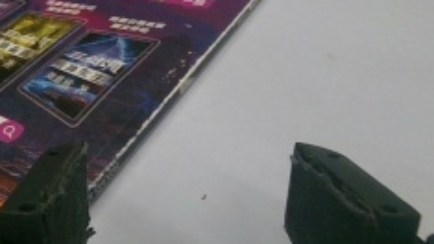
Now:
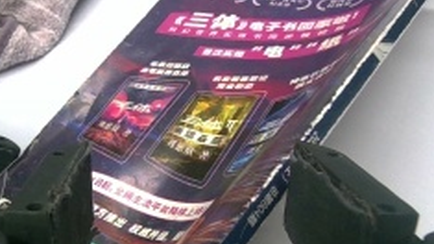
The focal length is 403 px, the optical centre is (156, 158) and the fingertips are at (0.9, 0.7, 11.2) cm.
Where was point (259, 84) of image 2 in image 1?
[84, 12]
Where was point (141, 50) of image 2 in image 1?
out of view
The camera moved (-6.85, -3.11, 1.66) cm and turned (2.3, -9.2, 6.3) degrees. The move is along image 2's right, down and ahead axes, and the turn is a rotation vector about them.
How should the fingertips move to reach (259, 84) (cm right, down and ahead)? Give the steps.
Same point in image 1: (84, 12)
Lens distortion: small
Corrected for the turn = (84, 12) rotated by (-2.3, 9.2, -6.3) degrees = (136, 37)
Parallax in x = 136 - 259 = -123 px
Pixels from centre = 136 - 156 = -20 px
Depth = (focal length · move right - pixels from centre · move ahead) / parallax = (403 · (-6.85) - (-20) · 1.66) / (-123) = (-2760.55 - (-33.2)) / (-123) = -2727.35 / (-123) = 22.2 cm
Right of the camera = (x - centre x) · depth / focal length = (259 - 156) · 22.2 / 403 = 5.7 cm
Down from the camera = (y - centre y) · depth / focal length = (84 - 158) · 22.2 / 403 = -4.1 cm
From the fingertips = (right, down, depth) - fingertips = (5.7, -4.1, 22.2) - (0.9, 0.7, 11.2) = (4.8, -4.8, 11.0) cm
Between the fingers? no
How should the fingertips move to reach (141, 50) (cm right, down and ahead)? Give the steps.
Same point in image 1: out of view, so can't triangulate
Depth ≈ 27.1 cm
Right of the camera = (x - centre x) · depth / focal length = (141 - 156) · 27.1 / 403 = -1.0 cm
Down from the camera = (y - centre y) · depth / focal length = (50 - 158) · 27.1 / 403 = -7.3 cm
From the fingertips = (right, down, depth) - fingertips = (-1.0, -7.3, 27.1) - (0.9, 0.7, 11.2) = (-1.9, -8.0, 15.9) cm
Between the fingers? no
